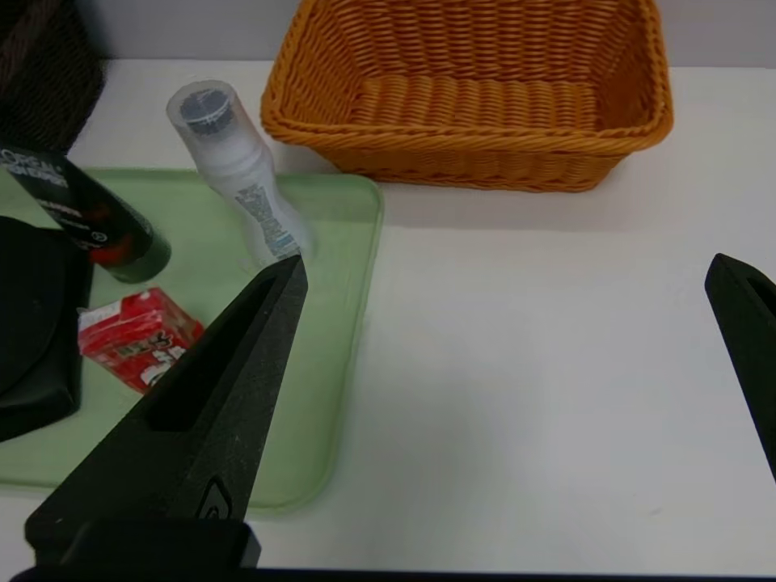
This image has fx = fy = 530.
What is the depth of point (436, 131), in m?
0.358
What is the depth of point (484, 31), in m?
0.469
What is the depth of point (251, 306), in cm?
9.9
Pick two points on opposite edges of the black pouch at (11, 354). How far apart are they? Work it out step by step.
Real size ≈ 16.3 cm
Edges: (4, 440), (24, 223)
Size in the image = sqrt((24 - 4)^2 + (440 - 223)^2) = 218 px
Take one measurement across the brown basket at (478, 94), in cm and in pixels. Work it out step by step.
Real size ≈ 29.5 cm
Edges: (263, 95), (670, 95)
Size in the image = 670 - 263 = 407 px
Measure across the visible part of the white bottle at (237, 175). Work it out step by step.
Real size ≈ 3.9 cm
Edges: (214, 189), (271, 156)
Size in the image = sqrt((271 - 214)^2 + (189 - 156)^2) = 66 px
